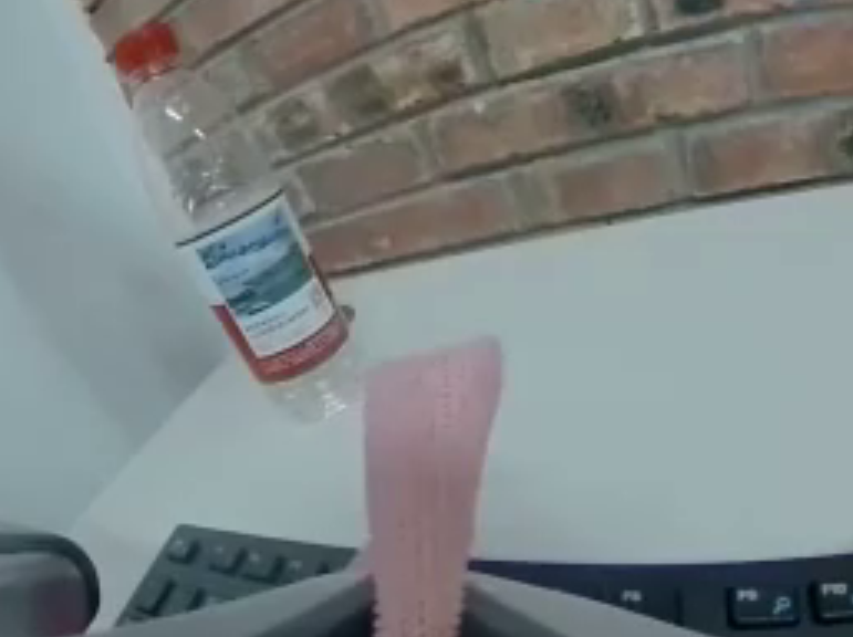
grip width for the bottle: 5.8 cm
